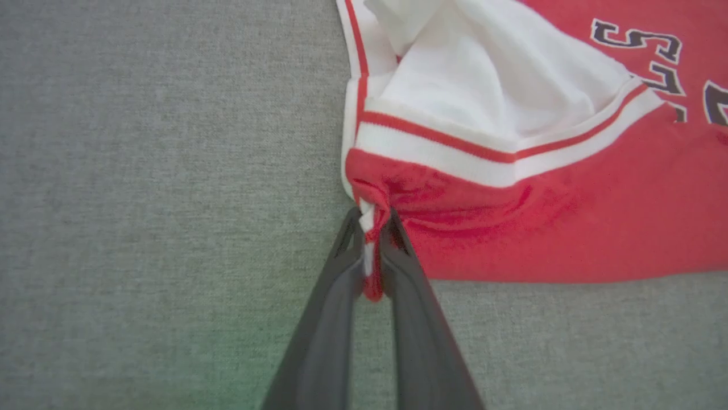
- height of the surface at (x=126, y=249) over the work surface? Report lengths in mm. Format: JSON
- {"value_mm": 0}
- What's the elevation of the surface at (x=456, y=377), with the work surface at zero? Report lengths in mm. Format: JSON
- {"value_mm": 52}
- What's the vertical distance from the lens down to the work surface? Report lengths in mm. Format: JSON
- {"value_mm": 108}
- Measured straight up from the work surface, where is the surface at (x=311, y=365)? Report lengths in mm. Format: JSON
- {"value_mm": 47}
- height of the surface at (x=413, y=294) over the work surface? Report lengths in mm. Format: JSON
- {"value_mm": 38}
